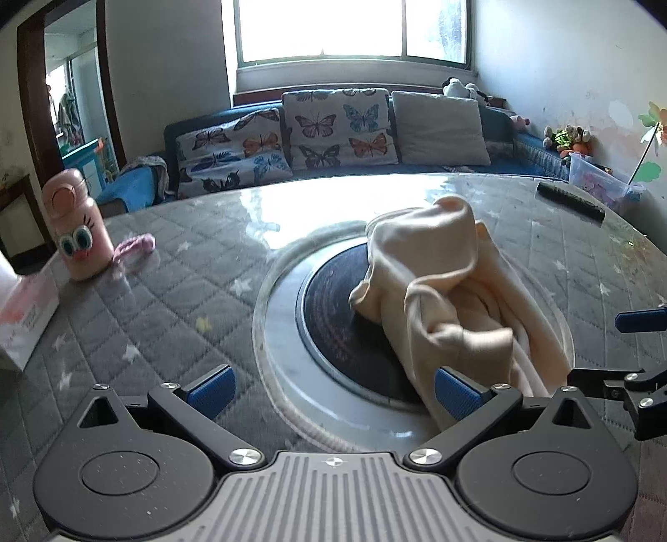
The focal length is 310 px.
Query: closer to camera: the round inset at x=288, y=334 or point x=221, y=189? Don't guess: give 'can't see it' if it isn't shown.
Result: It looks like the round inset at x=288, y=334 is nearer.
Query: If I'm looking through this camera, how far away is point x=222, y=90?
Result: Approximately 1.490 metres.
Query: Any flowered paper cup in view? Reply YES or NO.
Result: NO
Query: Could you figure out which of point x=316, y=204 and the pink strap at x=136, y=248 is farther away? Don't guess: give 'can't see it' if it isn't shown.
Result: Point x=316, y=204 is more distant.
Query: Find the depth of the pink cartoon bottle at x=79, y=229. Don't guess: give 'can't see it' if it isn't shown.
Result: Estimated at 0.292 metres.
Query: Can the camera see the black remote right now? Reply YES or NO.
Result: YES
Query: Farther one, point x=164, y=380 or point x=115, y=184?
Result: Farther: point x=115, y=184
